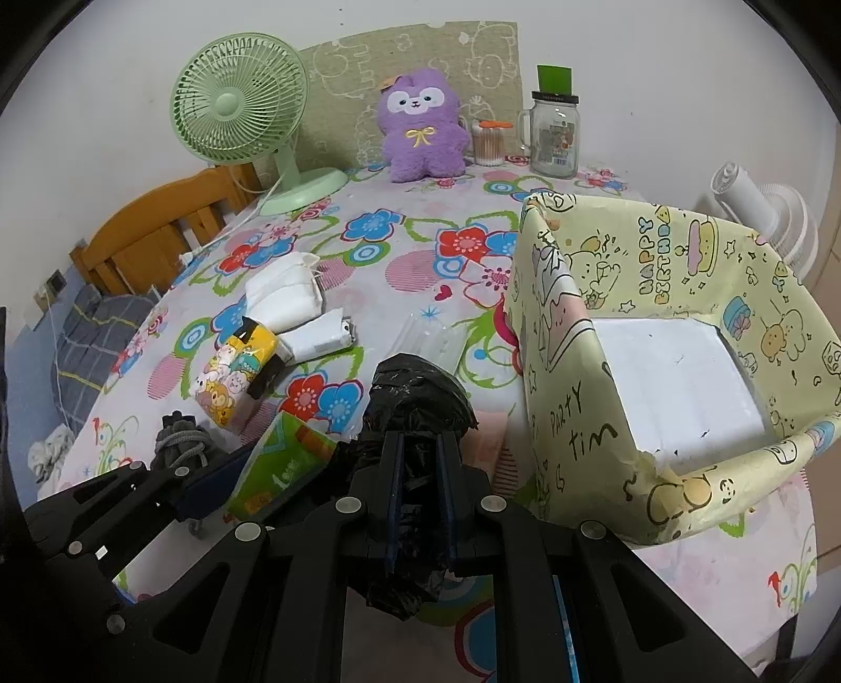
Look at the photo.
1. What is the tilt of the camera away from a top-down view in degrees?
roughly 43 degrees
